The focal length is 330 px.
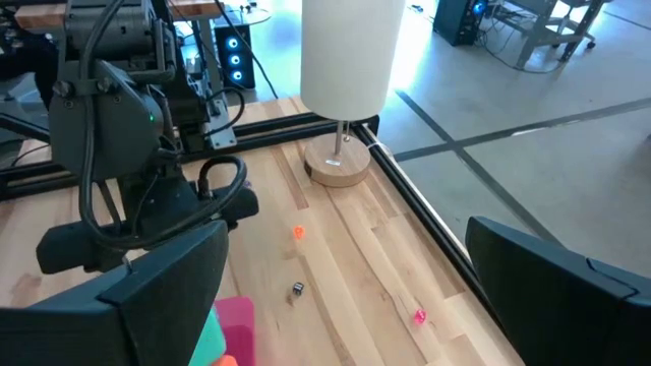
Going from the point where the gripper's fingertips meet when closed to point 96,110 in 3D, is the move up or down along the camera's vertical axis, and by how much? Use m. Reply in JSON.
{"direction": "up", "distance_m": 0.064}

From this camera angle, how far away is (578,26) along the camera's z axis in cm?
312.7

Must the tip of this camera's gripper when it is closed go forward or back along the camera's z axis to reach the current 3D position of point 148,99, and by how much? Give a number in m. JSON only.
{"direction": "forward", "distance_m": 0.132}

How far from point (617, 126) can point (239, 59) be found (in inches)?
111.75

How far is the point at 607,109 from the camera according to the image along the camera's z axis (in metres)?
2.599

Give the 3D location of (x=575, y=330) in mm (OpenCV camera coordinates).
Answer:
(52, 31, 67)

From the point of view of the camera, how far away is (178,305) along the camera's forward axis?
7.7cm

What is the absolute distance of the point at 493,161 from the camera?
6.882 ft

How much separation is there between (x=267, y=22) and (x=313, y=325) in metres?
3.634

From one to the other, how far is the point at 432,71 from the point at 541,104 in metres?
0.903

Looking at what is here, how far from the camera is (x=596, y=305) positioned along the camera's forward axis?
0.062m

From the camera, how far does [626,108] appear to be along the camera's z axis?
2.618 m

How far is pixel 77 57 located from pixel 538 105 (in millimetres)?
3049

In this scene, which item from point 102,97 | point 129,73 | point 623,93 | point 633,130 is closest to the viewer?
point 102,97

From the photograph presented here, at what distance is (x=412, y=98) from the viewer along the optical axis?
260.9 cm

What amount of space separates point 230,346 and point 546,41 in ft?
12.403

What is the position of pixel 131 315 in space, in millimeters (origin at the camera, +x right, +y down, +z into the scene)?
(-36, 25, 61)

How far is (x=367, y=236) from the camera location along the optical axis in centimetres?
59.6

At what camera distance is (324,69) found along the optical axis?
0.514 m

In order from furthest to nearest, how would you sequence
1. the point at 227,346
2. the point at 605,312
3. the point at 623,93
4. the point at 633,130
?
1. the point at 623,93
2. the point at 633,130
3. the point at 227,346
4. the point at 605,312

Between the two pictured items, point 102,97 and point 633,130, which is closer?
point 102,97

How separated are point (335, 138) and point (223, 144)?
24.5 centimetres

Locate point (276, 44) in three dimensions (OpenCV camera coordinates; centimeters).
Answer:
(-44.7, -130.2, 315.5)

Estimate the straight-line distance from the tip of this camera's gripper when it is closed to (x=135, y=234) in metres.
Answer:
0.214

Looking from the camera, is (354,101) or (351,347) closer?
(351,347)

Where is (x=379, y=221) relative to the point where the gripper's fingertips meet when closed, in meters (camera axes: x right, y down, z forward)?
(0.095, 0.056, 0.513)

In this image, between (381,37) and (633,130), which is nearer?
(381,37)
